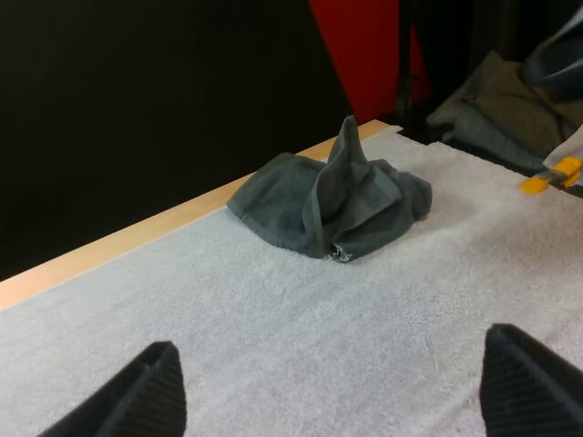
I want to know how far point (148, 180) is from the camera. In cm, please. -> Estimated at 85.4 cm.
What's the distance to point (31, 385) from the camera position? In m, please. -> 0.494 m.
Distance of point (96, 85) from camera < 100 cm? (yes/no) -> yes
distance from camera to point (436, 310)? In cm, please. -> Maybe 57.3 cm.
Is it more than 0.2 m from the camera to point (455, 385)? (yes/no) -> yes
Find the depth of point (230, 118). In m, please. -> Around 0.921 m.
